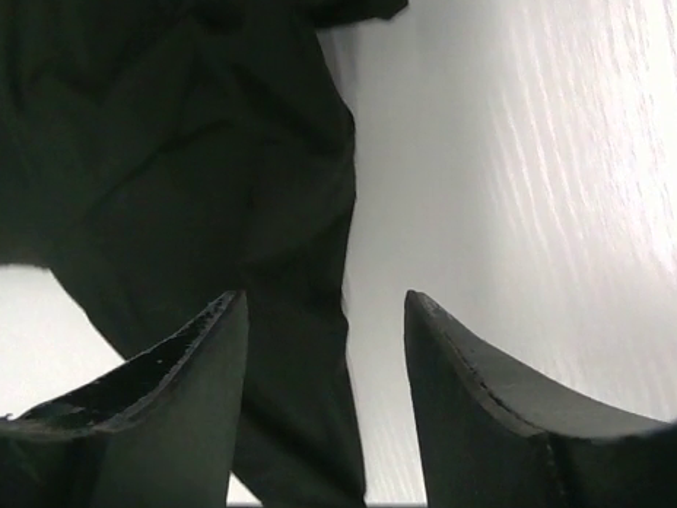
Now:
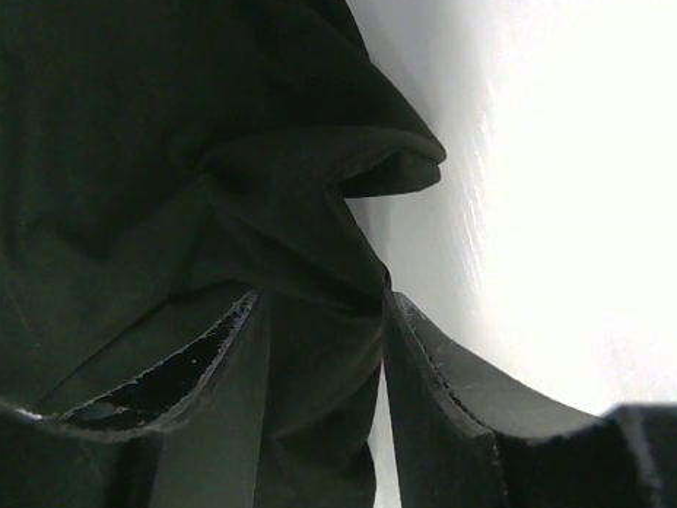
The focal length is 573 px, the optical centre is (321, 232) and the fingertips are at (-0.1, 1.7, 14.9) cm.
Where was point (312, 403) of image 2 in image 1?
[277, 236]
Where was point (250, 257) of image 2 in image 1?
[233, 102]
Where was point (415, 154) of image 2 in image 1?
out of view
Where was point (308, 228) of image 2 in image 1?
[286, 63]
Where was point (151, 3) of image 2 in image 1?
out of view
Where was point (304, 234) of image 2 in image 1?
[282, 69]
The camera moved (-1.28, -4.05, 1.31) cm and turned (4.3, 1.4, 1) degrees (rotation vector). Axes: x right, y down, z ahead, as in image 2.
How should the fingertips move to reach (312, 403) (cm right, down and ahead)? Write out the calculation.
Match in image 1: (277, 236)
Lens distortion: small
Without the rotation = (277, 236) rotated by (-4.3, -1.4, -1) degrees = (263, 280)
Parallax in y = 280 - 403 = -123 px
Pixels from centre = 280 - 232 = 48 px
Depth = (focal length × move down - pixels from centre × move ahead) / parallax = (573 × (-4.05) - 48 × 1.31) / (-123) = (-2320.65 - 62.88) / (-123) = -2383.53 / (-123) = 19.4 cm
Right of the camera = (x - centre x) × depth / focal length = (312 - 321) × 19.4 / 573 = -0.3 cm
Down from the camera = (y - centre y) × depth / focal length = (403 - 232) × 19.4 / 573 = 5.8 cm
From the fingertips = (right, down, depth) - fingertips = (-0.3, 5.8, 19.4) - (-0.1, 1.7, 14.9) = (-0.2, 4.1, 4.5) cm
Between the fingers? no
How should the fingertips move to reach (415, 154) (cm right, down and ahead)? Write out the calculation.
Match in image 1: out of view, so can't triangulate
Depth by eye ≈ 17.3 cm
Right of the camera = (x - centre x) × depth / focal length = (415 - 321) × 17.3 / 573 = 2.8 cm
Down from the camera = (y - centre y) × depth / focal length = (154 - 232) × 17.3 / 573 = -2.4 cm
From the fingertips = (right, down, depth) - fingertips = (2.8, -2.4, 17.3) - (-0.1, 1.7, 14.9) = (2.9, -4.1, 2.4) cm
Between the fingers? no
